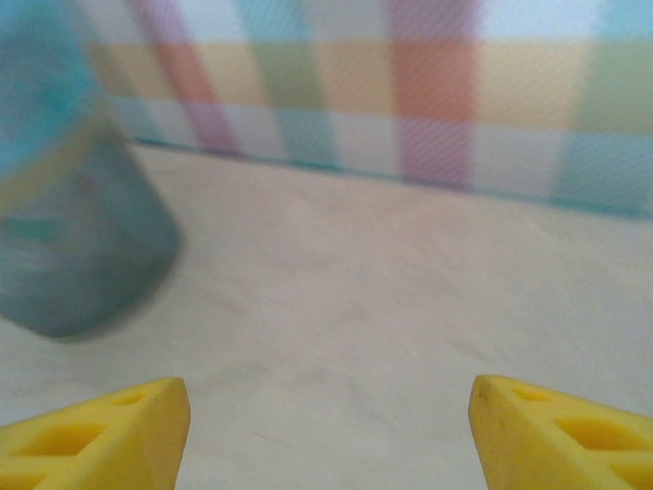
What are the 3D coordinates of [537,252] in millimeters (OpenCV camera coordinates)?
(213, 6, 394)

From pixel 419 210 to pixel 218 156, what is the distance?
371mm

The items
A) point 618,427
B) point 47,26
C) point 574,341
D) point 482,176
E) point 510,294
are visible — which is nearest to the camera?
point 618,427

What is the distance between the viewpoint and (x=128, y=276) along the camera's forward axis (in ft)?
1.40

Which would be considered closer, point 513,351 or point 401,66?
point 513,351

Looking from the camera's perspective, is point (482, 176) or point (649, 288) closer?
point (649, 288)

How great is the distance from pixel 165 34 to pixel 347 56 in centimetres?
25.9

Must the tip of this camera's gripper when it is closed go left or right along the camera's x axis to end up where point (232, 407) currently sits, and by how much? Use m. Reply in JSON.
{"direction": "left", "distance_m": 0.083}

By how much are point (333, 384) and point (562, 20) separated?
1.173 feet

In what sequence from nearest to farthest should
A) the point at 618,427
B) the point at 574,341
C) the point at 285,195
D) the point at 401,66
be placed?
the point at 618,427 < the point at 574,341 < the point at 401,66 < the point at 285,195

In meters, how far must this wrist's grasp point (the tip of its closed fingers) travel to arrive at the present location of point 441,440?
0.26

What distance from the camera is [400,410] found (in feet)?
1.08

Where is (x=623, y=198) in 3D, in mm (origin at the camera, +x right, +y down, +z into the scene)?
(311, -49, 409)

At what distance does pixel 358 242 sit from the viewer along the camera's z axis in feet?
1.49

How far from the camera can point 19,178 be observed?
29.2cm

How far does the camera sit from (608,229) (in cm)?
39.3

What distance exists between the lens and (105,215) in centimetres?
38.2

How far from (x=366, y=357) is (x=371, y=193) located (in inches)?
8.49

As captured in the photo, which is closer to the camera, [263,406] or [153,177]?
[263,406]

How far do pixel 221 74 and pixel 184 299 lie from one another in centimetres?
29.9

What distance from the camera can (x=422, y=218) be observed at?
0.46m

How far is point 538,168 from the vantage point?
42.7 centimetres

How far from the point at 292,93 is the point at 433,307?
312 mm

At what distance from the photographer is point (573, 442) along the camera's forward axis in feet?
0.20

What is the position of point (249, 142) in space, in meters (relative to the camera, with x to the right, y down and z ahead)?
(-0.110, -0.158, 0.609)

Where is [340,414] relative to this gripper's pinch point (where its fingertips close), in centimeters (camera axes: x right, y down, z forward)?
(1.4, 10.8, 24.6)

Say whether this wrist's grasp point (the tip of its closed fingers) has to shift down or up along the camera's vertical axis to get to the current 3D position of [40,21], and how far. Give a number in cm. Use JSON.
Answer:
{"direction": "up", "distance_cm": 20.0}
